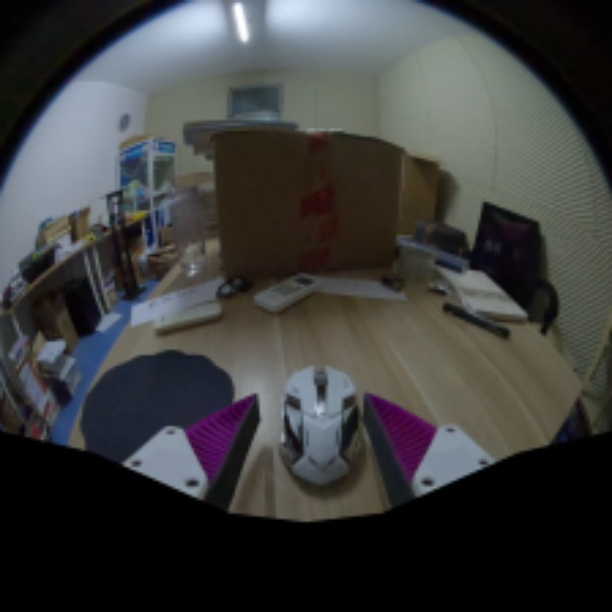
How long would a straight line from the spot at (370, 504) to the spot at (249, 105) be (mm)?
Somewhere around 4252 mm.
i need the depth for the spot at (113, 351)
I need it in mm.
I'd estimate 282 mm.
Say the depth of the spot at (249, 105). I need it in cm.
About 264.7 cm.
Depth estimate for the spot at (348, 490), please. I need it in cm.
About 14.6 cm.
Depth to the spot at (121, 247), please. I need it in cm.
190.0 cm from the camera.
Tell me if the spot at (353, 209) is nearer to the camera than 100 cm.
Yep.
